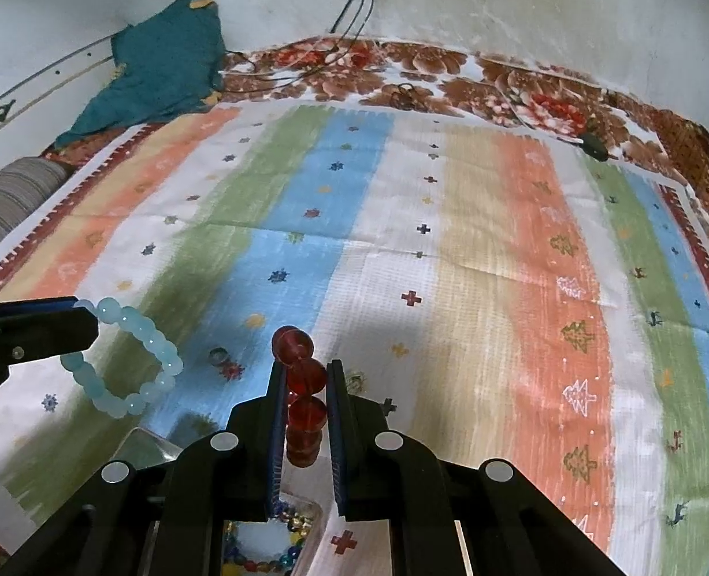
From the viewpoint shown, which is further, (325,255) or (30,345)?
(325,255)

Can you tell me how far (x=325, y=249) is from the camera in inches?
15.69

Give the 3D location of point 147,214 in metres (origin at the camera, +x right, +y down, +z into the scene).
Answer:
(-0.303, -0.110, 0.452)

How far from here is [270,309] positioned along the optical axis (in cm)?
34.8

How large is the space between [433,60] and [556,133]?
1.196ft

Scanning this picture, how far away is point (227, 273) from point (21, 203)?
0.556 metres

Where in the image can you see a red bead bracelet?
(304, 404)

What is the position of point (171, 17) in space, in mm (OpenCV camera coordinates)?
(-543, -865, 766)

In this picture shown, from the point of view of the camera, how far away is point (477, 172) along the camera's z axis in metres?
0.508

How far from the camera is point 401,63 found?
77.9 centimetres

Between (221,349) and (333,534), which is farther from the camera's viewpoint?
(221,349)

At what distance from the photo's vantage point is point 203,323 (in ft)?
1.101

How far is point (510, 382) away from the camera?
29.3 centimetres

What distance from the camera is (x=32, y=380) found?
0.877ft

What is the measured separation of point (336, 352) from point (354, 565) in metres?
0.184

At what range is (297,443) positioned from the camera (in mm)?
120

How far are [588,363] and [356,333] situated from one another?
0.243m

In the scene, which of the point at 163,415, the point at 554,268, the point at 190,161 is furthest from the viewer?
the point at 190,161
